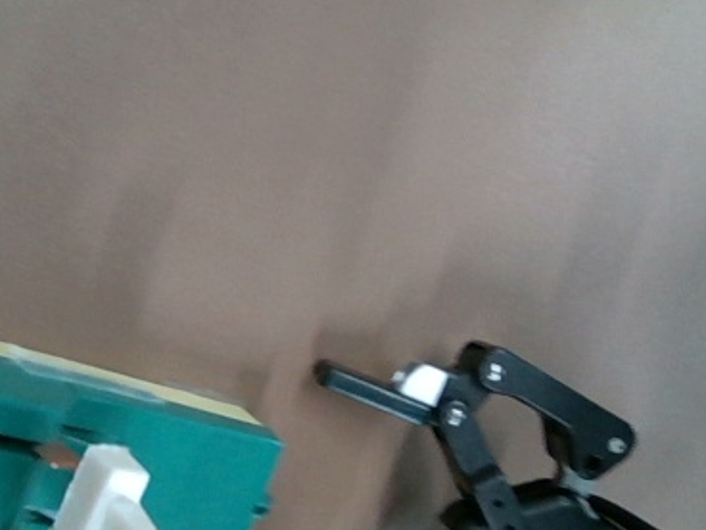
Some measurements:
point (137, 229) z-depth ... 20.7 centimetres
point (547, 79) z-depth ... 29.1 centimetres
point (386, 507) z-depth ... 28.2 centimetres
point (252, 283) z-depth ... 23.2 centimetres
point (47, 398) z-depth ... 16.4 centimetres
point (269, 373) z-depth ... 24.2 centimetres
